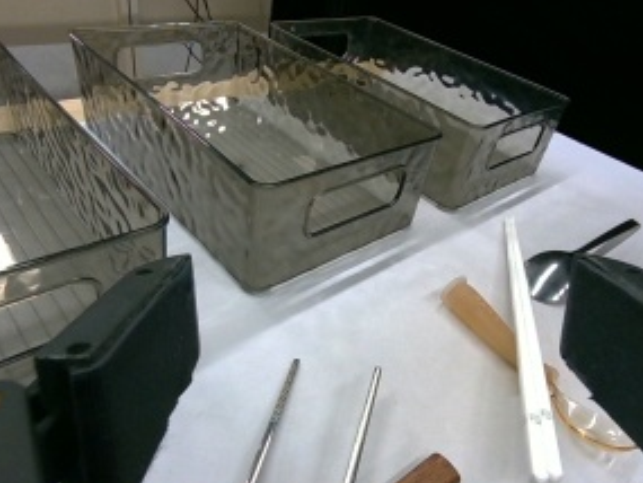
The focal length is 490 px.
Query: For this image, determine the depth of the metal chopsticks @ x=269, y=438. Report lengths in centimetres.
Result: Approximately 21.9 cm.
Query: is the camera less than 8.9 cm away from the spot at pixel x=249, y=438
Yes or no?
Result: no
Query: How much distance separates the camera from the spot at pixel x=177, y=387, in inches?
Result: Looks like 3.4 in.
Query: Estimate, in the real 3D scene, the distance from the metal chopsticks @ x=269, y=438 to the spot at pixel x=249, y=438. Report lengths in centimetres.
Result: Close to 0.9 cm.
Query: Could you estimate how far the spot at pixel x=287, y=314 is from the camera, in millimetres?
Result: The spot at pixel x=287, y=314 sits about 283 mm away.
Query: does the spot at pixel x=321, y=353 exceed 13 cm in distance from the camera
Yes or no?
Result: yes
